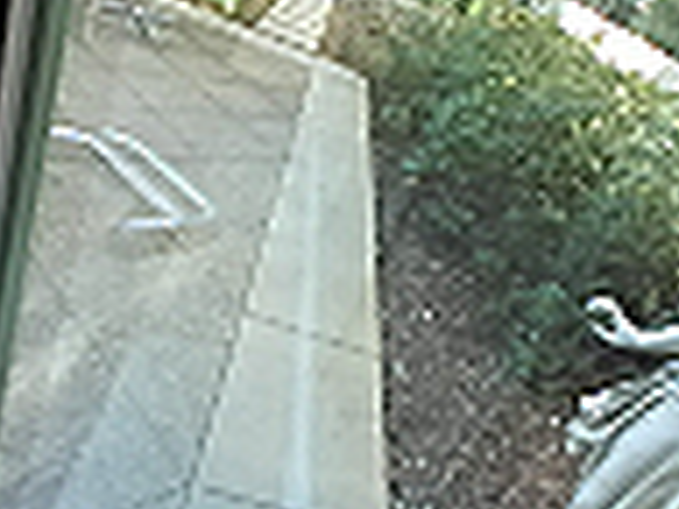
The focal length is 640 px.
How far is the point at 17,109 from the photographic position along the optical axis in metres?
0.413

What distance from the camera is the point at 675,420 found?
3.167ft

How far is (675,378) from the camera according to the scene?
993 millimetres

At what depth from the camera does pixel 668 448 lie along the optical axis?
3.172 feet

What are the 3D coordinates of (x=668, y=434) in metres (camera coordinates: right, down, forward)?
(0.519, 0.286, 0.968)

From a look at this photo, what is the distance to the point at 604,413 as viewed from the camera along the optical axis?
105.0 cm

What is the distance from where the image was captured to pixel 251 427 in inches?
57.99

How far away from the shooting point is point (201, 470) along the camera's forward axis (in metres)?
1.441

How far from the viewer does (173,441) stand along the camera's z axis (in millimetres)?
1378

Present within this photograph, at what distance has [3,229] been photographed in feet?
1.536
